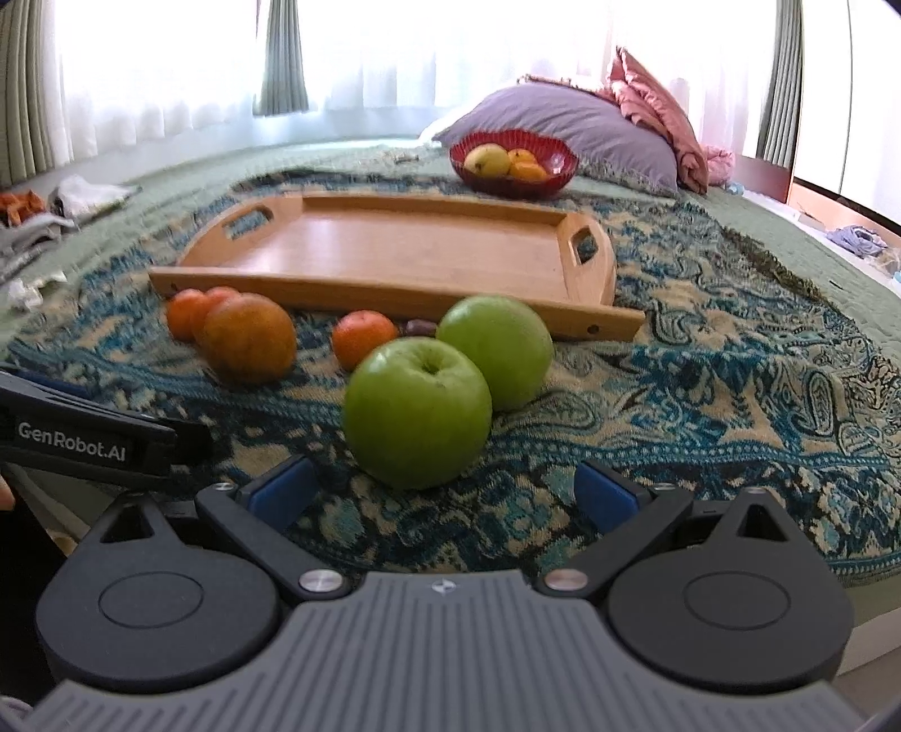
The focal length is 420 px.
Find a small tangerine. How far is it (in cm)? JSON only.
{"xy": [363, 337], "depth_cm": 21.7}
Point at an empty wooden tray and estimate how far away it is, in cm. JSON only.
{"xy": [393, 253], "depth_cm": 35.2}
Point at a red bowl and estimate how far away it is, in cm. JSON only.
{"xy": [514, 164], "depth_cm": 63.8}
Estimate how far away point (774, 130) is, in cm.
116.0
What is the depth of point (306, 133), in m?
1.719
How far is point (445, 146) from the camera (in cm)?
108.8
